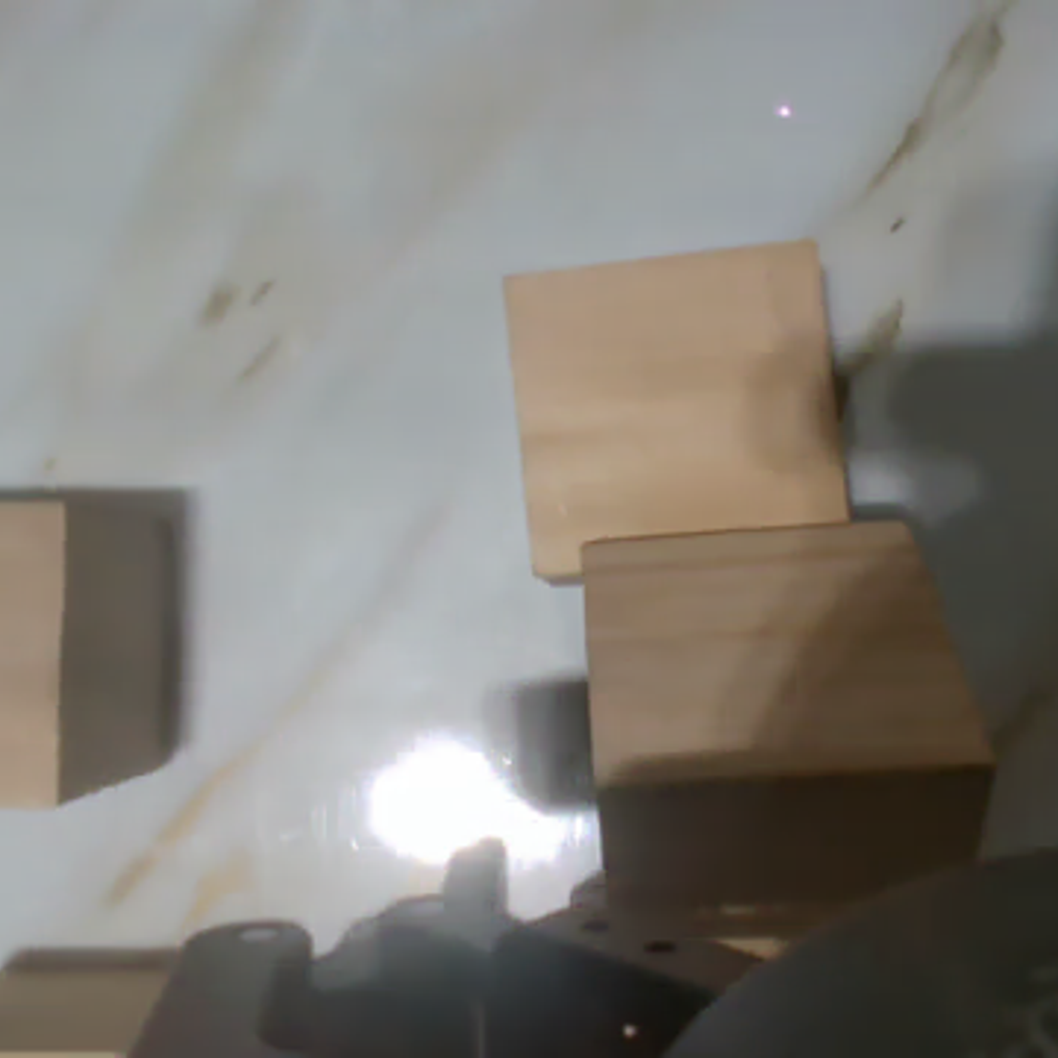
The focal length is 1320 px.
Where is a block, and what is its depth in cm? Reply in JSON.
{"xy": [671, 348], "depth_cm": 25.0}
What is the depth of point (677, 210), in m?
0.31
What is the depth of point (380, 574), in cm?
30.9
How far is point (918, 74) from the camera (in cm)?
30.9
